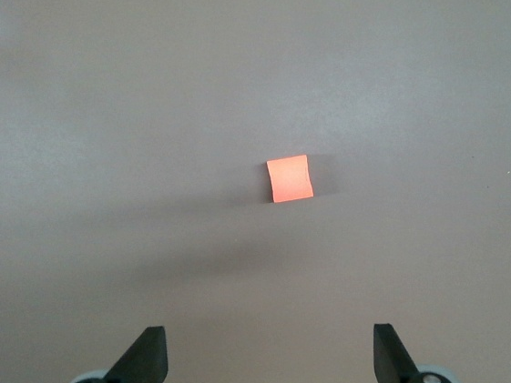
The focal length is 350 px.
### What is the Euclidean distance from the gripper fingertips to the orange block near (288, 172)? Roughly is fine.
15 in.

